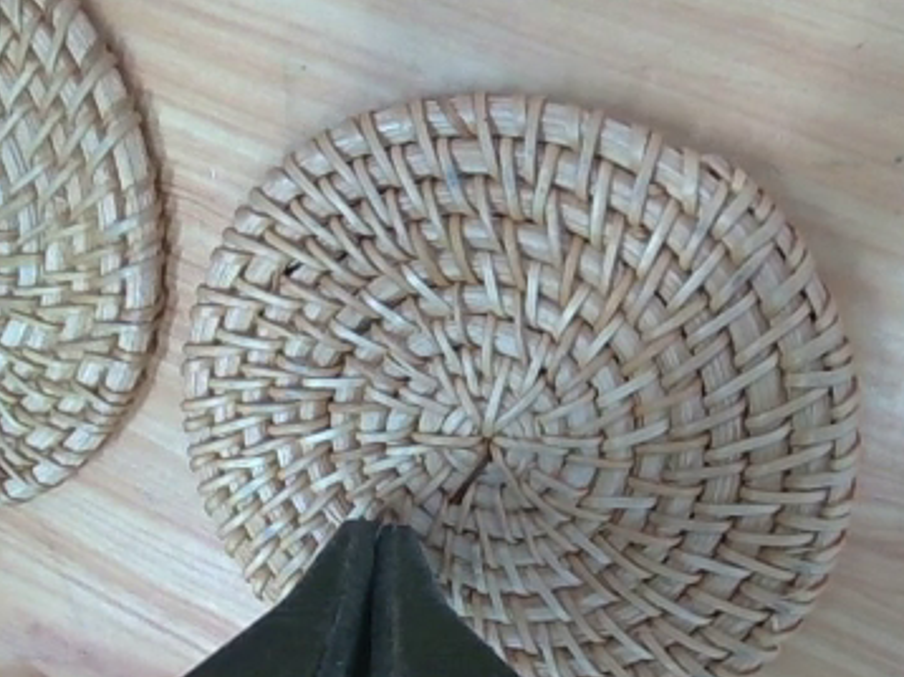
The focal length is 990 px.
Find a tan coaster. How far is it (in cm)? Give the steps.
Position in the image: (523, 332)
Edges: (211, 272), (847, 511)
Size in the image = sqrt((847 - 211)**2 + (511 - 272)**2) = 679 px
Real size ~ 9.6 cm
Distance from the camera = focal length * real size / size in the image = 990 * 9.6 / 679 = 14.0 cm
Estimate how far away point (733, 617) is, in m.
0.14
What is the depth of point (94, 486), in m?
0.17
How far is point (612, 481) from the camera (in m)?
0.14
